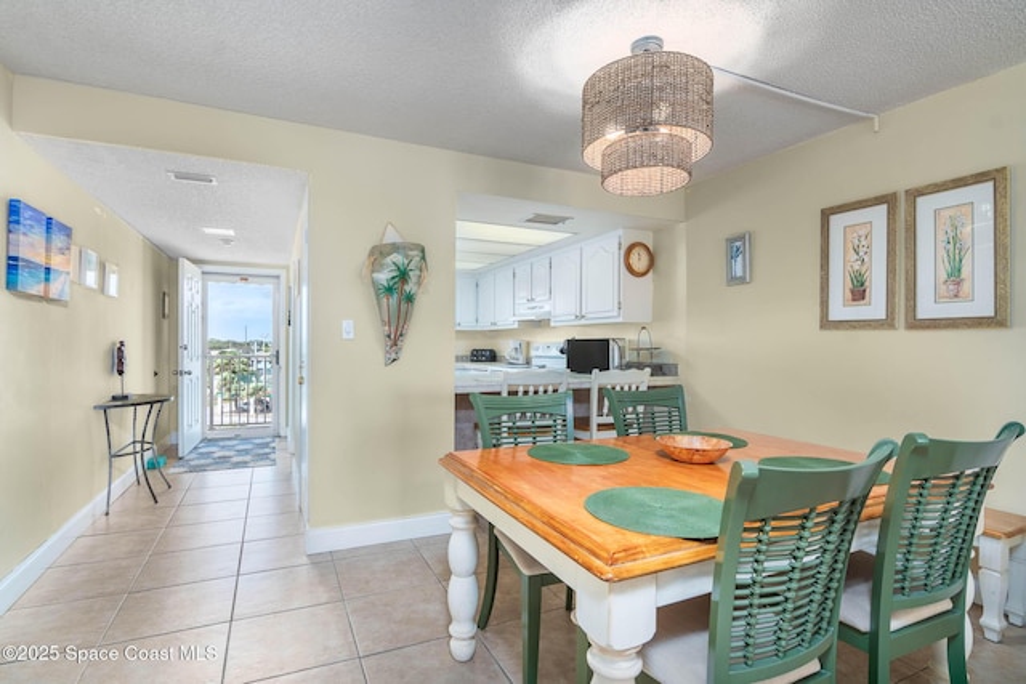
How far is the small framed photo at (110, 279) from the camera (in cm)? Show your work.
Edges: (110, 262), (110, 296)
Physical size ≈ 24.6 cm
Size in pixels = 296 - 262 = 34 px
Focal length ≈ 510 px
Distance = focal length · physical size / size in pixels = 510 · 24.6 / 34 = 369.0 cm
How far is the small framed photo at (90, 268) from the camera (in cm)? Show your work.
Edges: (89, 248), (89, 288)
Physical size ≈ 25.0 cm
Size in pixels = 288 - 248 = 40 px
Distance = focal length · physical size / size in pixels = 510 · 25.0 / 40 = 318.8 cm
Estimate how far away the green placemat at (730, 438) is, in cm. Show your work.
Edges: (681, 431), (746, 446)
Physical size ≈ 26.9 cm
Size in pixels = √((746 - 681)² + (446 - 431)²) = 67 px
Distance = focal length · physical size / size in pixels = 510 · 26.9 / 67 = 204.8 cm
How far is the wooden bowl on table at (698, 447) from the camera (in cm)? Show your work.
Edges: (655, 439), (731, 445)
Physical size ≈ 25.9 cm
Size in pixels = √((731 - 655)² + (445 - 439)²) = 76 px
Distance = focal length · physical size / size in pixels = 510 · 25.9 / 76 = 173.8 cm
